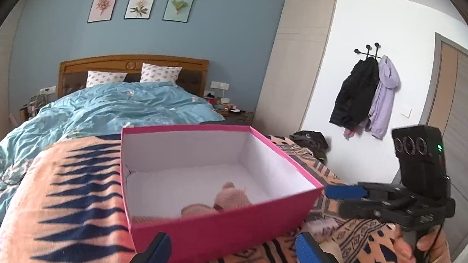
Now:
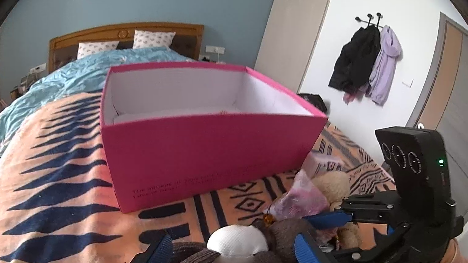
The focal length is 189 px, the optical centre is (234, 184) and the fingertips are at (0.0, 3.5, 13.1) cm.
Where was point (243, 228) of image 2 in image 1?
out of view
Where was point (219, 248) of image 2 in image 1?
out of view
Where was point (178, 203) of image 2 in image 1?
out of view
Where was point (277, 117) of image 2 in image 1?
[277, 200]
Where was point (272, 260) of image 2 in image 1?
out of view
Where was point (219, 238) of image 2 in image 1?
out of view
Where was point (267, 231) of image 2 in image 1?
out of view
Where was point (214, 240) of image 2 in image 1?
out of view
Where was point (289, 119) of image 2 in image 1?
[287, 199]
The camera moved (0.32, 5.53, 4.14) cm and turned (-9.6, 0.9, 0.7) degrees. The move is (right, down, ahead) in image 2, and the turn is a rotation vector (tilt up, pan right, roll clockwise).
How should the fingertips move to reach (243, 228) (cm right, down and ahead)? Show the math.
In image 1: out of view, so can't triangulate
Depth by eye ≈ 15.3 cm
Right of the camera ≈ 0.8 cm
Down from the camera ≈ 3.7 cm
From the fingertips = (right, down, depth) - fingertips = (0.8, 3.7, 15.3) - (0.0, 3.5, 13.1) = (0.8, 0.2, 2.2) cm
Would closing now pinch that exact spot? no
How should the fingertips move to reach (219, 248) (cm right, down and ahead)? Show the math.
In image 1: out of view, so can't triangulate
Depth by eye ≈ 13.9 cm
Right of the camera ≈ -1.1 cm
Down from the camera ≈ 5.0 cm
From the fingertips = (right, down, depth) - fingertips = (-1.1, 5.0, 13.9) - (0.0, 3.5, 13.1) = (-1.1, 1.5, 0.8) cm
Would closing now pinch that exact spot? maybe
